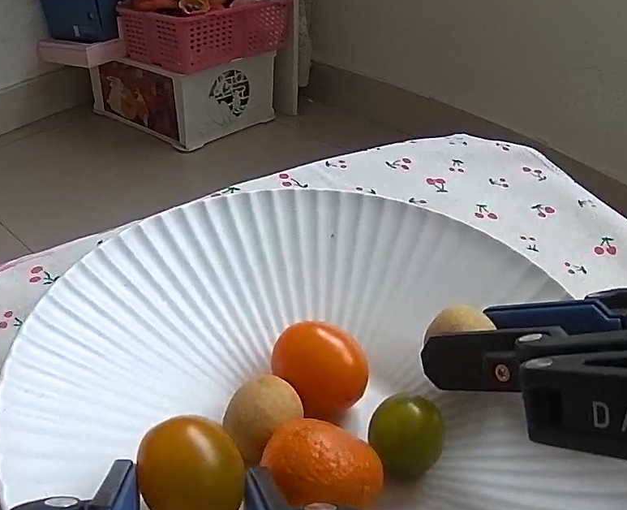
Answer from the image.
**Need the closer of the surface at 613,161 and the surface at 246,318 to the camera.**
The surface at 246,318.

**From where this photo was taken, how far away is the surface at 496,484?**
~183 mm.

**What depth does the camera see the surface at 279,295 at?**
~243 mm.

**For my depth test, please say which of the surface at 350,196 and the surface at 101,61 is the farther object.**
The surface at 101,61.

